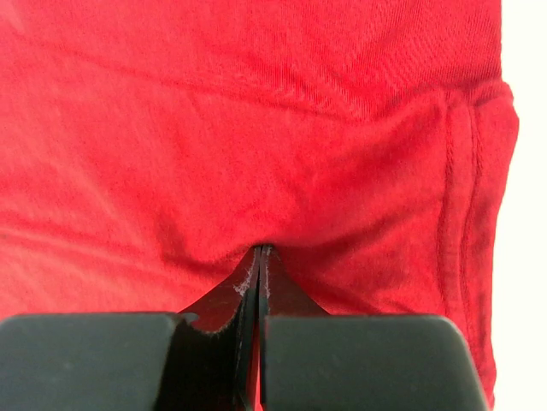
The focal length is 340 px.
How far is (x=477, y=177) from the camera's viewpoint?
0.12 metres

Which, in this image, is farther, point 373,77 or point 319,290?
point 319,290

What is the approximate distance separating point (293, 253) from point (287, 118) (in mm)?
55

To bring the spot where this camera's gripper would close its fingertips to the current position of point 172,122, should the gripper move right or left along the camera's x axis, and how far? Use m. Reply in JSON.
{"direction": "left", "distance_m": 0.037}

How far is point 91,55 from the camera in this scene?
0.446 ft

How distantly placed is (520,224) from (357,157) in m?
0.07

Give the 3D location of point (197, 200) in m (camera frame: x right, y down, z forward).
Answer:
(-0.033, -0.003, 0.145)

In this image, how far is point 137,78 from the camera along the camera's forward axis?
0.445 feet

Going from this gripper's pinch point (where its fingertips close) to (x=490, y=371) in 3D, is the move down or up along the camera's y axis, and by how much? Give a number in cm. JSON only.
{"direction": "down", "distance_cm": 5.3}

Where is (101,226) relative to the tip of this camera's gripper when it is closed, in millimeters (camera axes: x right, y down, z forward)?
(-75, -11, 6)

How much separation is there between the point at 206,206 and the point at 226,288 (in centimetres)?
5.9

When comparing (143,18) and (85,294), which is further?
(85,294)

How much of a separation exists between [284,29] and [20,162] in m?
0.13

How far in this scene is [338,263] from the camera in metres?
0.14

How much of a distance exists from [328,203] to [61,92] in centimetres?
12.2

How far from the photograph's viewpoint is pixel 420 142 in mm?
121

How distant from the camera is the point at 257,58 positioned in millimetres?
123

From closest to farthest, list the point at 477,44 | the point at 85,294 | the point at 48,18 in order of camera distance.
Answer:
1. the point at 477,44
2. the point at 48,18
3. the point at 85,294

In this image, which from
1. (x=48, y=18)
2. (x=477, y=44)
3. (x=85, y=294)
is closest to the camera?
(x=477, y=44)

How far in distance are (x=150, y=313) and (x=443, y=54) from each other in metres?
0.12

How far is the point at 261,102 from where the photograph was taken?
12.8cm

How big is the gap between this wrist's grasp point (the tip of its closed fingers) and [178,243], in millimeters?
39

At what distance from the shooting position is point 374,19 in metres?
0.11

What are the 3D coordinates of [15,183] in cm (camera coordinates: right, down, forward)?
(-12.1, -1.1, 15.5)

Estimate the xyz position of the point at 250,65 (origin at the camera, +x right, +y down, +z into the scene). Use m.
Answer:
(-0.009, -0.052, 0.124)

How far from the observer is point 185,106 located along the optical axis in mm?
135
